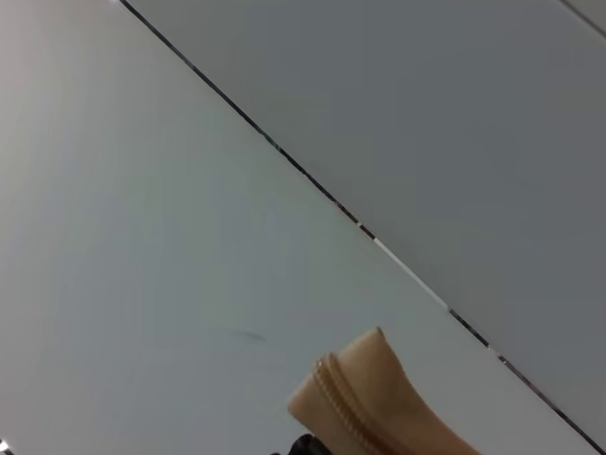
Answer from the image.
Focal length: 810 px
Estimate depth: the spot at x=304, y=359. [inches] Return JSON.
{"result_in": 31.9}
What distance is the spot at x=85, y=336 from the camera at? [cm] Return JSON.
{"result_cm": 79.4}
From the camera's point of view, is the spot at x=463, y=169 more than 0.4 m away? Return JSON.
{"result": true}
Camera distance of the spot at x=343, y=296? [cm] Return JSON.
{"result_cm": 83.9}
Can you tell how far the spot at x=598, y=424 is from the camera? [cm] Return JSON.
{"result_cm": 78.2}
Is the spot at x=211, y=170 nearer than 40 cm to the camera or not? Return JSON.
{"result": false}
